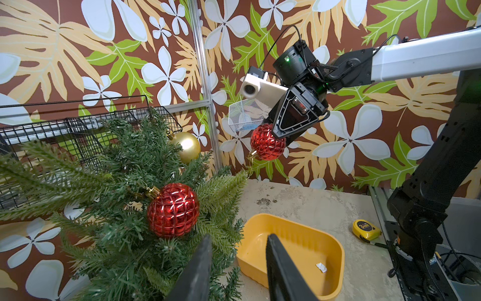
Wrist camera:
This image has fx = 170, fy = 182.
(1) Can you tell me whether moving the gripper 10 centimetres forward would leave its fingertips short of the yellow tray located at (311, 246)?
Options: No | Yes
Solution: Yes
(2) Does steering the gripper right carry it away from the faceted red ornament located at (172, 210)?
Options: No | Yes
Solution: Yes
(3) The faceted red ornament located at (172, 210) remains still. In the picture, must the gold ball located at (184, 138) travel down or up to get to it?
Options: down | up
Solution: down
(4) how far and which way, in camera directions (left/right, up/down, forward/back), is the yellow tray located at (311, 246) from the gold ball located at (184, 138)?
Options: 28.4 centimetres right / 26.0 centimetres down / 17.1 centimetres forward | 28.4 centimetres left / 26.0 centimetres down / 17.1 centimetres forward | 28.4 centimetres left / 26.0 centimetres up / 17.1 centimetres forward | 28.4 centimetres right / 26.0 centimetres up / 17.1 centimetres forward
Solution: 28.4 centimetres right / 26.0 centimetres down / 17.1 centimetres forward
